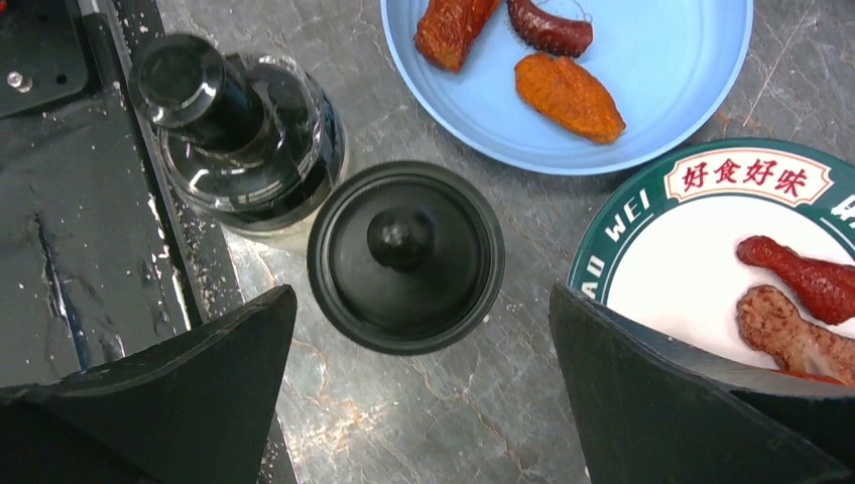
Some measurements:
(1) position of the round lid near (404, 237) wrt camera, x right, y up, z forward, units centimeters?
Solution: (-0.4, 0.1, 9.5)
